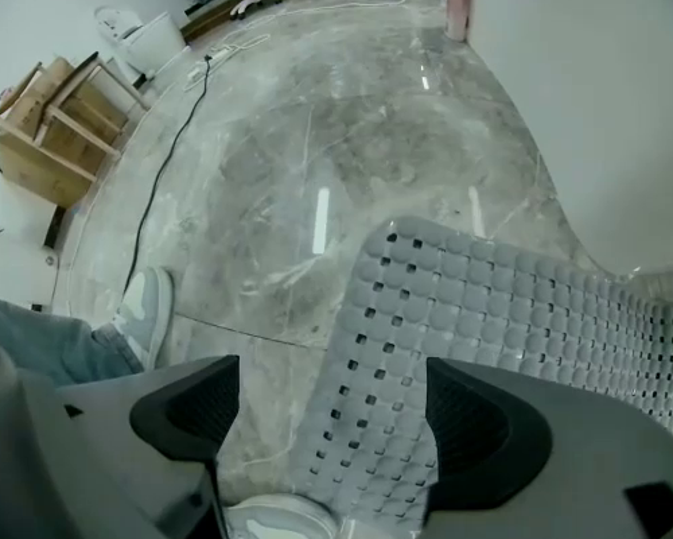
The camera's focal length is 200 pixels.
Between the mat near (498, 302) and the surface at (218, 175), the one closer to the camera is the mat near (498, 302).
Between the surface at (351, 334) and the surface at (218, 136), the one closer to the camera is the surface at (351, 334).
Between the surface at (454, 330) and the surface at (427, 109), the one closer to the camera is the surface at (454, 330).
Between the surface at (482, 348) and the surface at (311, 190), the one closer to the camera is the surface at (482, 348).
